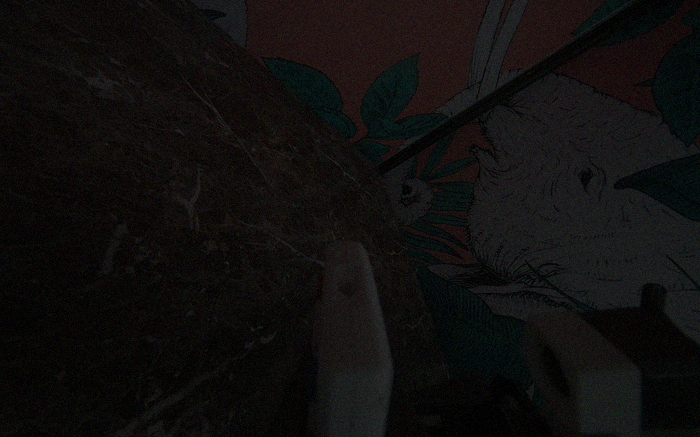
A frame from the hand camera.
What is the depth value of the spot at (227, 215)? ~26.8 centimetres.
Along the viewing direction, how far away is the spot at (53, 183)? ~16.4 centimetres.
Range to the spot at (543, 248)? ~62.7 centimetres.
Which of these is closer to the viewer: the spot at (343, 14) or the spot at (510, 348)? The spot at (343, 14).
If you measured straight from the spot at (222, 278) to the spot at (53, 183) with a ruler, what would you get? ~13.0 centimetres.
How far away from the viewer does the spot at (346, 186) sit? ~57.2 centimetres.
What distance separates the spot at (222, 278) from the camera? ~23.3 centimetres.
